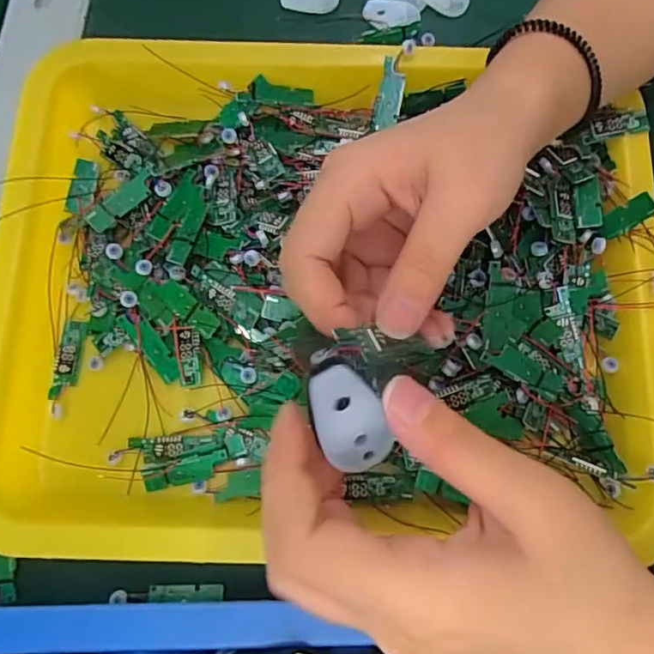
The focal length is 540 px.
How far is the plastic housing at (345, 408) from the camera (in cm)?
16.1
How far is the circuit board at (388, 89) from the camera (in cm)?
29.1
